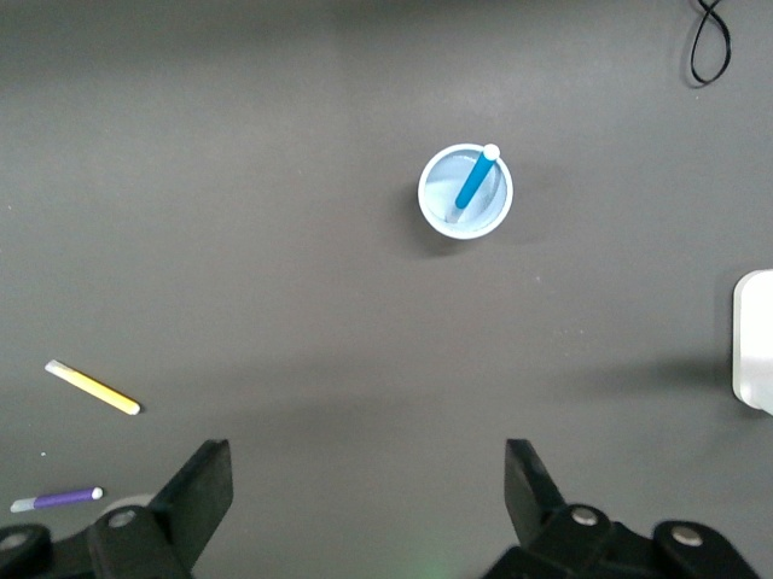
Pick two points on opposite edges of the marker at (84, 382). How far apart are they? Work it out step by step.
Real size ≈ 13.9 cm
Edge pixels: (47, 363), (139, 411)
Apparent size = √((139 − 47)² + (411 − 363)²) = 104 px
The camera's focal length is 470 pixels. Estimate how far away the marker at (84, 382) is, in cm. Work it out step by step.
Distance from the camera = focal length × real size ÷ apparent size = 470 × 13.9 ÷ 104 = 62.8 cm
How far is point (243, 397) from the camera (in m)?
0.616
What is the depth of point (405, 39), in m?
0.516
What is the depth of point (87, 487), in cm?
66.1
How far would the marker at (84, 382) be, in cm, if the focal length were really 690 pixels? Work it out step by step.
Distance from the camera = focal length × real size ÷ apparent size = 690 × 13.9 ÷ 104 = 92.2 cm
